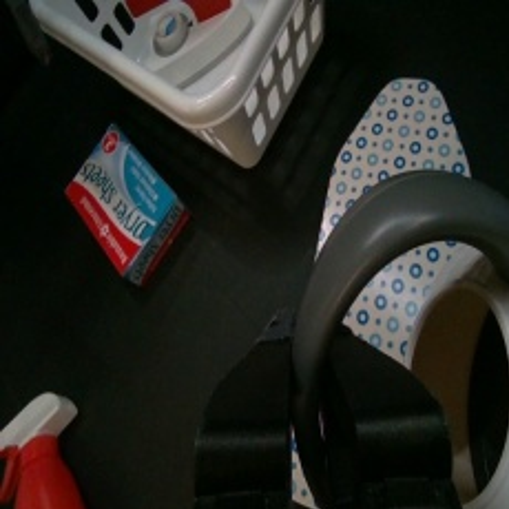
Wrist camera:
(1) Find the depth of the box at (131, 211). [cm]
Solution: 35 cm
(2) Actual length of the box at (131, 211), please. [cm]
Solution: 12 cm
